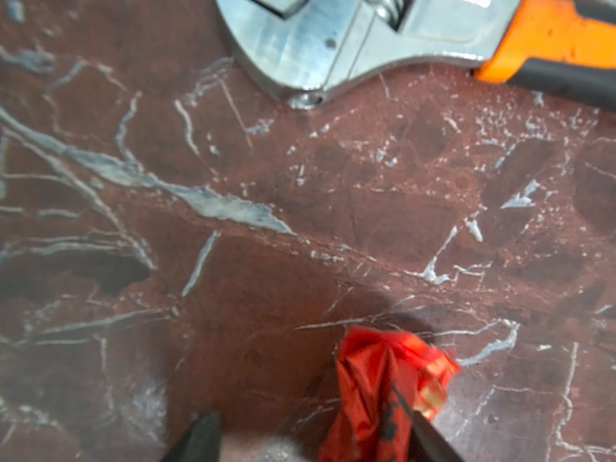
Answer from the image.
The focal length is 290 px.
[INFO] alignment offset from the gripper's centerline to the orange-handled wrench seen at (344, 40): 0.010m right, 0.102m up
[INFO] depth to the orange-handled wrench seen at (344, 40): 0.079m
